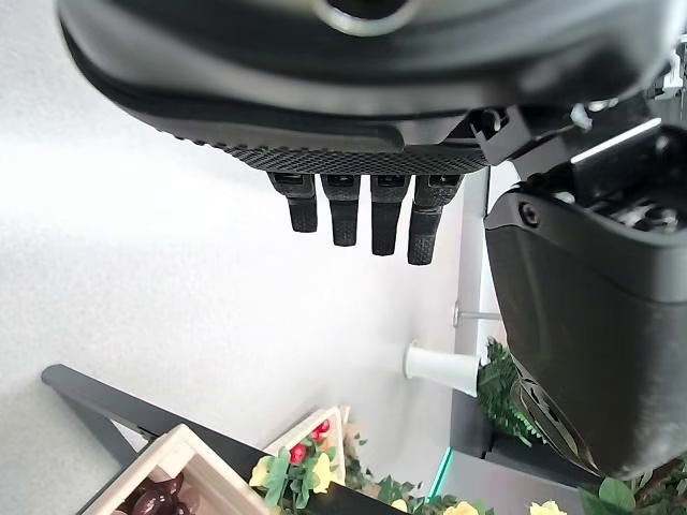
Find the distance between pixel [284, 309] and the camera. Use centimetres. 100.4 centimetres.
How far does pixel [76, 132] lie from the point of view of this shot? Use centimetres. 53.8 centimetres.
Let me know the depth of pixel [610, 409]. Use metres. 0.074 metres.
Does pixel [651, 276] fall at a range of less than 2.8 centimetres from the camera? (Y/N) N.
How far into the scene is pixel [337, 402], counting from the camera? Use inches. 51.5 inches.
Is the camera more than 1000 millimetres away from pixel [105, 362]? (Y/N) N.
